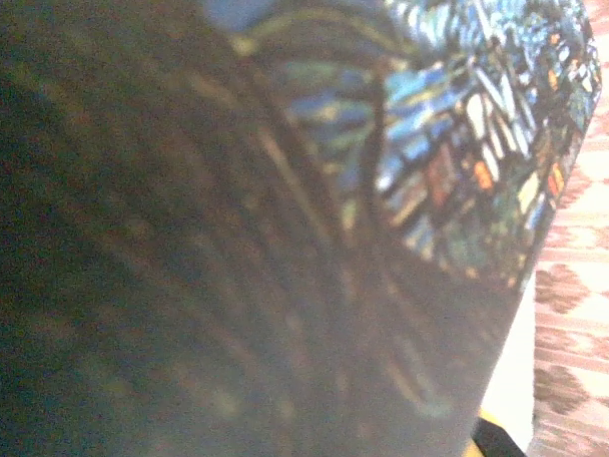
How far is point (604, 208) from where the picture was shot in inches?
18.73

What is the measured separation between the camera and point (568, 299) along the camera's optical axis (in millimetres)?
507

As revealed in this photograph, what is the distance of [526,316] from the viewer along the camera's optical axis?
0.477m

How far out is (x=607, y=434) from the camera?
1.604 feet

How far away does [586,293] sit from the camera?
1.620 ft

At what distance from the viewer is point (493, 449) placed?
2.14 inches

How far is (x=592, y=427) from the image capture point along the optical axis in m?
0.498

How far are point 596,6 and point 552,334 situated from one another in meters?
0.420

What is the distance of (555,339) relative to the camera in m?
0.520

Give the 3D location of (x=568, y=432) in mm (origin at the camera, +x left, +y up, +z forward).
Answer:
(-358, -277, 516)

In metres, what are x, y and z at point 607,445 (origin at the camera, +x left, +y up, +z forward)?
(-0.390, -0.279, 0.490)

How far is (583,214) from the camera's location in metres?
0.491

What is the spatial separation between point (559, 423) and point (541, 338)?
11.7 centimetres

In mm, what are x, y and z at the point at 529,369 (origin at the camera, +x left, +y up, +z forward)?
(-293, -183, 497)
